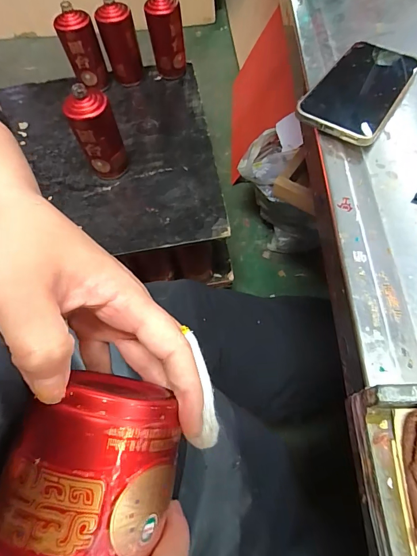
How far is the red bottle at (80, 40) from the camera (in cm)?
83.2
